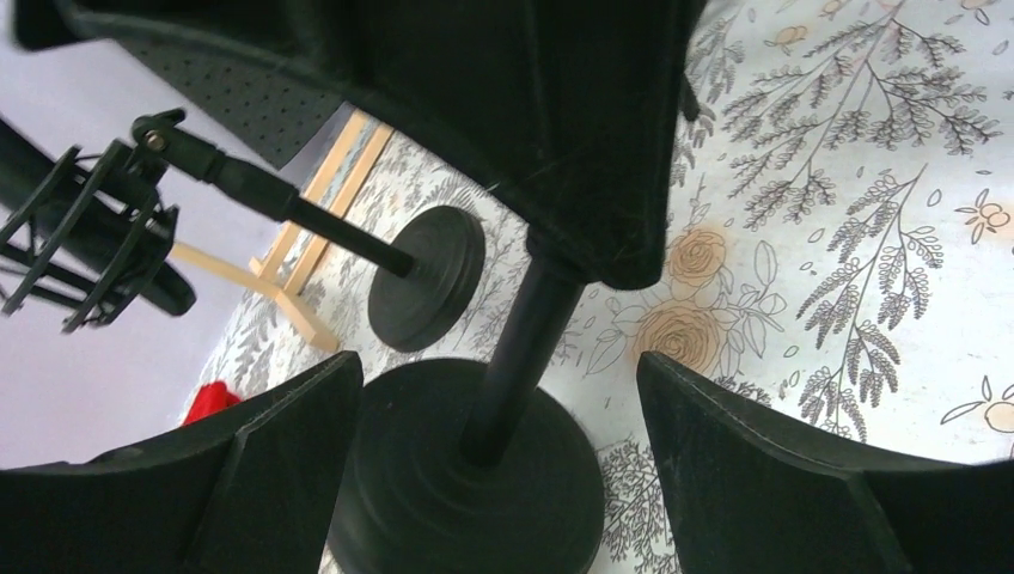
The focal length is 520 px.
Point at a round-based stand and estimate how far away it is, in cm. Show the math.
Position in the image: (416, 301)
Edges: (389, 346), (465, 212)
Size in pixels = √((465 − 389)² + (346 − 212)²) = 154 px
Physical size ≈ 10.4 cm
Distance = focal length × physical size ÷ size in pixels = 520 × 10.4 ÷ 154 = 35.1 cm
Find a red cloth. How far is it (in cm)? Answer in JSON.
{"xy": [206, 401], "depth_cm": 48.5}
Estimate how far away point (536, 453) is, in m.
0.189
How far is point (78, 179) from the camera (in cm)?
24.1
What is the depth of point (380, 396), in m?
0.191
